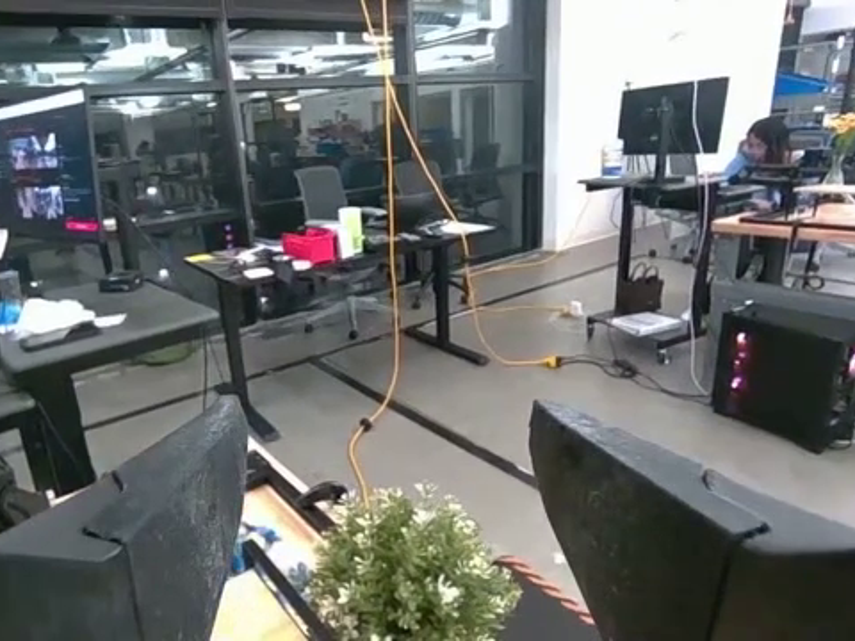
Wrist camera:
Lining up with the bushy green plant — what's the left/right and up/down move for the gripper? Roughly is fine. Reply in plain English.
38 millimetres to the right and 299 millimetres down in the gripper's own frame.
